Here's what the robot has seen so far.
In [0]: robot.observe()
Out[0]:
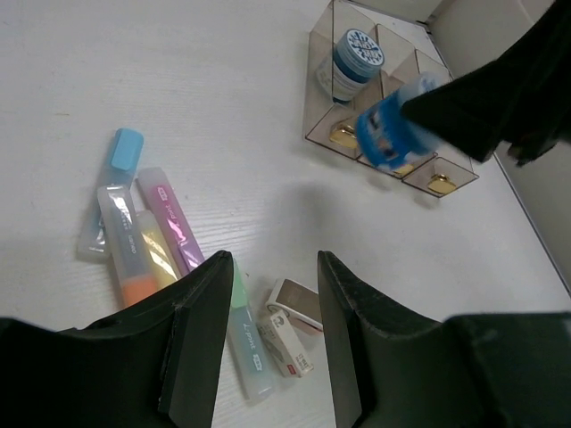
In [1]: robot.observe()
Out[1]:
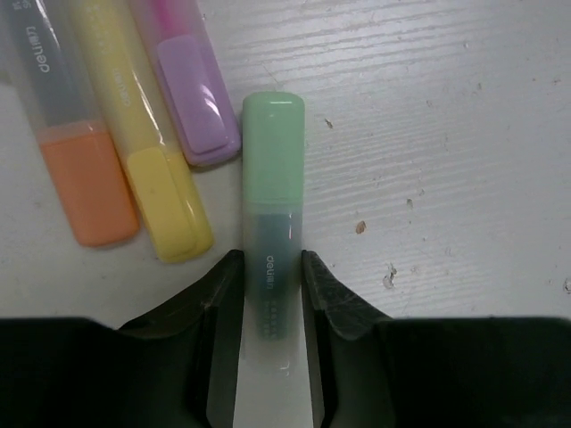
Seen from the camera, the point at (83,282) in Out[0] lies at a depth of 10.0 inches.
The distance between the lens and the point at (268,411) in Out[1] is 6.4 inches.
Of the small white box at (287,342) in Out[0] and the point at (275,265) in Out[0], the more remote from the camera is the point at (275,265) in Out[0].
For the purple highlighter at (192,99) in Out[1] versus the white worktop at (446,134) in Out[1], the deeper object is the white worktop.
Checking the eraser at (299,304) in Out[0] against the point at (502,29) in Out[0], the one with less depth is the eraser at (299,304) in Out[0].
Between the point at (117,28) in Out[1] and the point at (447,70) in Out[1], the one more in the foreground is the point at (117,28) in Out[1].
